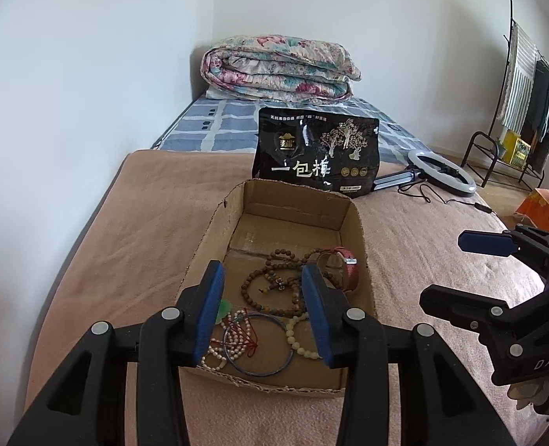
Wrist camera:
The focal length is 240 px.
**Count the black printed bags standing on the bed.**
There is one black printed bag.

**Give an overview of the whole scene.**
An open cardboard box holding beaded jewelry and a watch sits on a bed with a pinkish-brown cover, with black gripper fingers reaching in from the bottom. Behind it are a black printed bag, a white ring-shaped device and a folded floral quilt. Another dark robotic gripper is at the right edge, and a rack with hanging cloth stands in the background.

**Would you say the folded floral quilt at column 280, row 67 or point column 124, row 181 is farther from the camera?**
folded floral quilt at column 280, row 67

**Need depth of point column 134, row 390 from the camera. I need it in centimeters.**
16.2

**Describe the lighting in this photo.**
The room is lit by soft, fairly bright light, with gentle shadows on the walls.

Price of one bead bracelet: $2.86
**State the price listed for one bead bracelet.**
$2.86

